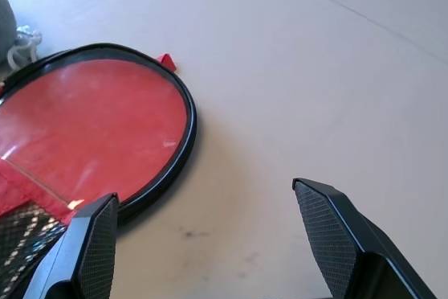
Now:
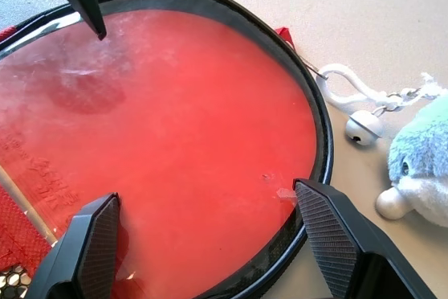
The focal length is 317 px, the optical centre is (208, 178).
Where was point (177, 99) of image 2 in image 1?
[117, 104]
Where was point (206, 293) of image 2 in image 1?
[147, 193]
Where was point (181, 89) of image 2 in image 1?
[118, 98]
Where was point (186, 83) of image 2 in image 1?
[121, 95]
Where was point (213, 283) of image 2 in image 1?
[150, 187]
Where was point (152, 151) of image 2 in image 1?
[108, 133]
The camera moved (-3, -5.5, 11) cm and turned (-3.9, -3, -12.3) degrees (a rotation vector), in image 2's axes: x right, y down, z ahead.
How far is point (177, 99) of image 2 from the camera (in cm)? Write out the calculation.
In image 1: (117, 104)
Lens distortion: small
Corrected for the turn = (117, 104) rotated by (3.9, 3, 12.3) degrees = (153, 66)
Parallax in y = 66 - 99 = -33 px
Pixels from centre = 66 - 178 = -112 px
Depth = (focal length * move down - pixels from centre * move ahead) / parallax = (317 * (-5.5) - (-112) * 11) / (-33) = (-1743.5 - (-1232)) / (-33) = -511.5 / (-33) = 15.5 cm
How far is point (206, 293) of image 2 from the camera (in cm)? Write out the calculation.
In image 1: (147, 193)
Lens distortion: small
Corrected for the turn = (147, 193) rotated by (3.9, 3, 12.3) degrees = (164, 160)
Parallax in y = 160 - 293 = -133 px
Pixels from centre = 160 - 178 = -18 px
Depth = (focal length * move down - pixels from centre * move ahead) / parallax = (317 * (-5.5) - (-18) * 11) / (-133) = (-1743.5 - (-198)) / (-133) = -1545.5 / (-133) = 11.6 cm
